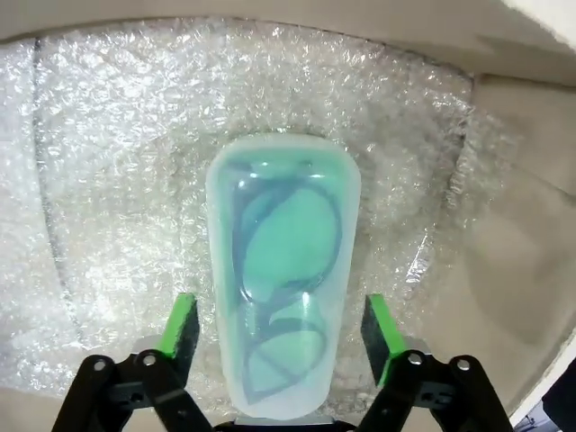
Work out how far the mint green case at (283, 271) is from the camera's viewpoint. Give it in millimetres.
roughly 138 mm
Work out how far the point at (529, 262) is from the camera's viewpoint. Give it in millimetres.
roughly 103 mm
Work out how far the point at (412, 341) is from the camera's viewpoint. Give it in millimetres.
roughly 104 mm
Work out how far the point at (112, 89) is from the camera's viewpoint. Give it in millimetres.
roughly 121 mm
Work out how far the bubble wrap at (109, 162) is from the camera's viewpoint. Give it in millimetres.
roughly 135 mm
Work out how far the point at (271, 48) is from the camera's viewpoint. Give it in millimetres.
roughly 121 mm
